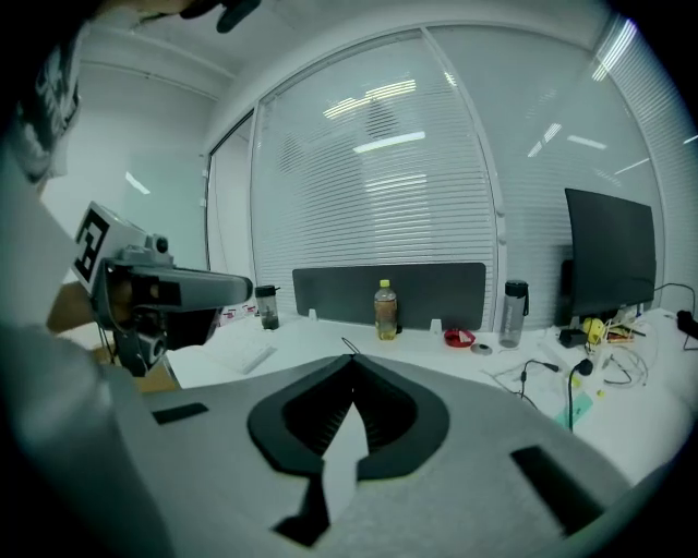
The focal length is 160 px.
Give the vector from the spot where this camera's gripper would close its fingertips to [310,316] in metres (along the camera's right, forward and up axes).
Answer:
(-0.190, 0.661, -0.150)

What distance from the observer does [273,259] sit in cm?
89.4

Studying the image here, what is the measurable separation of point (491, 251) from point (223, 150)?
2544 mm

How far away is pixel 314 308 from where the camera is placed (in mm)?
761

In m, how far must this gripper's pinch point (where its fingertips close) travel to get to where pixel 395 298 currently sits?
0.450

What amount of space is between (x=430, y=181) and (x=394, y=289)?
1.390ft

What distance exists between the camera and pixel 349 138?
2.057 feet

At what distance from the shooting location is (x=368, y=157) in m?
0.607

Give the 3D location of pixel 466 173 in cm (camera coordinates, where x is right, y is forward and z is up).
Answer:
(41.1, 46.1, 36.1)

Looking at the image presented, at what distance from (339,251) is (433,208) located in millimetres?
413

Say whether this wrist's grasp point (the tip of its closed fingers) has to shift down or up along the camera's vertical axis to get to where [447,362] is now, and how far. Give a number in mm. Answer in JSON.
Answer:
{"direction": "down", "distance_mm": 187}

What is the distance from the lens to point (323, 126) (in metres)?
0.672

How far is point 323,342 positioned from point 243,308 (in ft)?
5.935

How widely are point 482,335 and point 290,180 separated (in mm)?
1116

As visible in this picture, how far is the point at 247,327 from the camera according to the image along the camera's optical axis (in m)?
0.692

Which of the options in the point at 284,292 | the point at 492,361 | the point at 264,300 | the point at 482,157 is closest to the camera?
the point at 492,361

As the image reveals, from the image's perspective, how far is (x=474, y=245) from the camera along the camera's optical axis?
1.592 ft

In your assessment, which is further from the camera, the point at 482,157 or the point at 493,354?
the point at 482,157

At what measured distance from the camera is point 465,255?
1.653 feet

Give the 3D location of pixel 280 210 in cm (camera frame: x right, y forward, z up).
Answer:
(-38.8, 83.3, 35.3)

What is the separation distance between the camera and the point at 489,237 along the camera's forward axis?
460mm

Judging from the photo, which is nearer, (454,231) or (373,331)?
(454,231)

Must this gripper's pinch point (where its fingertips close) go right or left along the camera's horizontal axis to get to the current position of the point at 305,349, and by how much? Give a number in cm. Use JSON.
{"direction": "left", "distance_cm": 14.6}

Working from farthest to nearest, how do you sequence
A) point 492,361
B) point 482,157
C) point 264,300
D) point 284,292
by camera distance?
point 284,292, point 264,300, point 482,157, point 492,361

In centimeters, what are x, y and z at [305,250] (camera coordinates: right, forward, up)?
(-22.3, 78.8, 12.2)

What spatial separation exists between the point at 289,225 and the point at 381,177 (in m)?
0.513

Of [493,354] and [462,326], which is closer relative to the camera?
[493,354]
